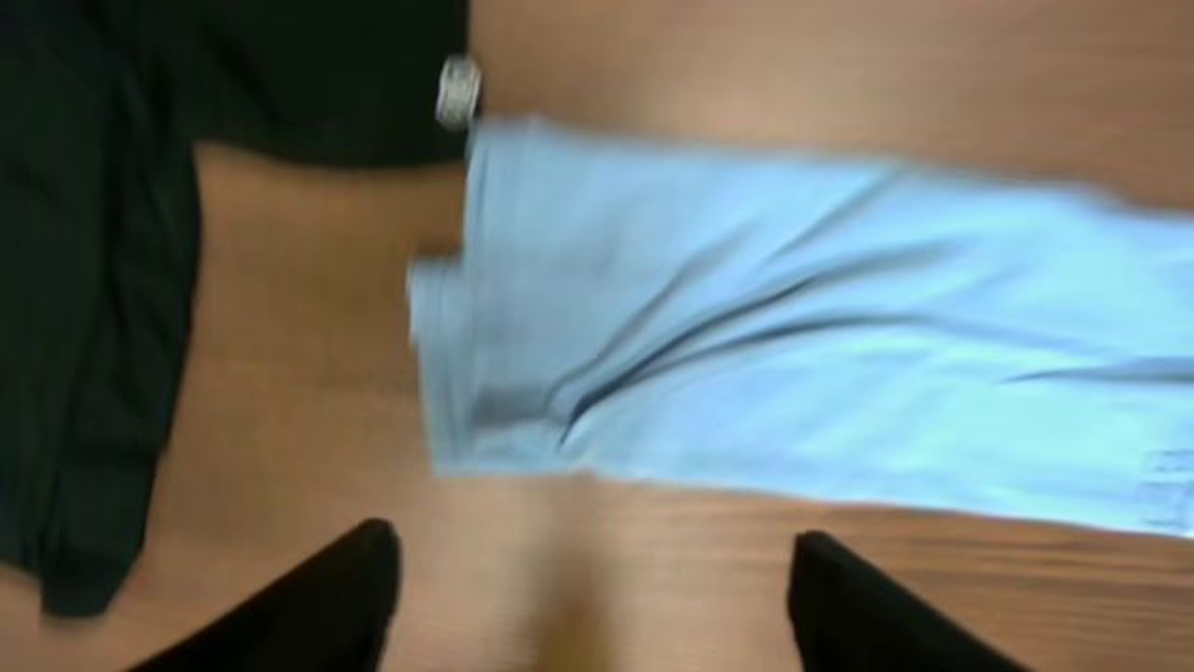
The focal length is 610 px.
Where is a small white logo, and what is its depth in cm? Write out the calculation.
Location: (461, 73)
Edge pixels: (454, 130), (464, 54)
Span in the image = sqrt((464 - 454)**2 + (130 - 54)**2) = 77 px
Physical span ~ 3.7 cm
Depth = focal length * physical span / span in the image = 610 * 3.7 / 77 = 29.3 cm
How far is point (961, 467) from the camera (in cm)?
35.2
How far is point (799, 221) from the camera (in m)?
0.319
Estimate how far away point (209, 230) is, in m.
0.320
